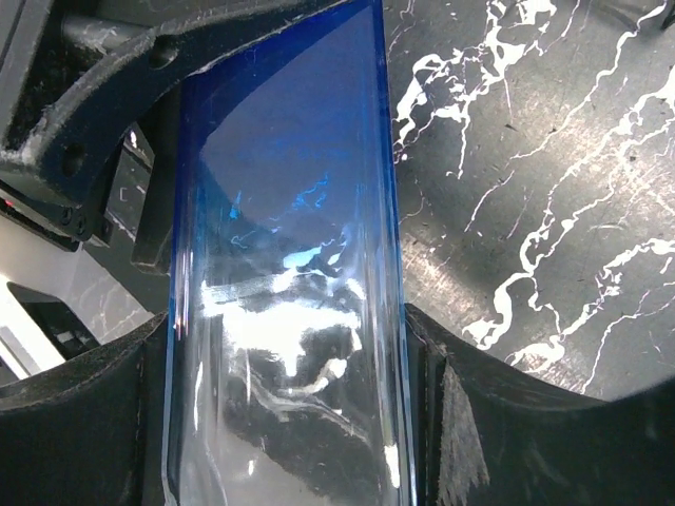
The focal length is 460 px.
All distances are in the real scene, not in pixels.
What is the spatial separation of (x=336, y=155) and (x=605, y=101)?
252 millimetres

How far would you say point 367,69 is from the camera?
141 millimetres

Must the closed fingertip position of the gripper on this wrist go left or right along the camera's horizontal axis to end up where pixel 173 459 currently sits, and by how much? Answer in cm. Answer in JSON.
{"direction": "left", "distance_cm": 2.7}

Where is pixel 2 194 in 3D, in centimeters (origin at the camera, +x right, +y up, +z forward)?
(-7.9, 1.4, 10.3)

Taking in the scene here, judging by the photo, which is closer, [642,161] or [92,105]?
[92,105]

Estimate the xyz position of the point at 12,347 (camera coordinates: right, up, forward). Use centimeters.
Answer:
(-8.6, -2.5, 11.6)

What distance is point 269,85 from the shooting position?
0.451 feet

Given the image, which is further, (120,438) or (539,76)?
(539,76)

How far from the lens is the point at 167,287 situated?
1.466 feet

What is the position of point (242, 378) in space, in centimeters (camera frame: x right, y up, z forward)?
(-2.4, -3.2, 11.4)

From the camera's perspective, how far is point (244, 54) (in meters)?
0.14

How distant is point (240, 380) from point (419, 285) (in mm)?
260

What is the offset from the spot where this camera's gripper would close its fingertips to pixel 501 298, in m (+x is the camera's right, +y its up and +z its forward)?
(0.134, -0.015, 0.191)

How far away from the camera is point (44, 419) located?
6.0 cm

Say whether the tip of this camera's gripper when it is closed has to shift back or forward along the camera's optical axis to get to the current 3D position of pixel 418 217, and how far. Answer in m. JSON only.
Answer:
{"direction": "forward", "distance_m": 0.204}

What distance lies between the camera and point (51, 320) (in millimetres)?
133

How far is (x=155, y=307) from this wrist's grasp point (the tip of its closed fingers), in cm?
35.3

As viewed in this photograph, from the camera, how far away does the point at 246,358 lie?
116mm

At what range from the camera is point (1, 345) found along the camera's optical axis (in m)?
0.12

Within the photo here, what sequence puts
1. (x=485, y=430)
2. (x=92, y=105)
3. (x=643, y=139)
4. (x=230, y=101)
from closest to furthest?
1. (x=485, y=430)
2. (x=92, y=105)
3. (x=230, y=101)
4. (x=643, y=139)

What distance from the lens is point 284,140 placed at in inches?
5.21

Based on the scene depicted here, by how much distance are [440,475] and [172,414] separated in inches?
2.56

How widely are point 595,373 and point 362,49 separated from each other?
292 millimetres

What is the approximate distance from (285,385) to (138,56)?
83 millimetres

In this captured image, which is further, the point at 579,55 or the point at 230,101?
the point at 579,55

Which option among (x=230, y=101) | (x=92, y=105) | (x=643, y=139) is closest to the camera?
(x=92, y=105)

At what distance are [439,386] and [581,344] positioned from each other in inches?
10.98
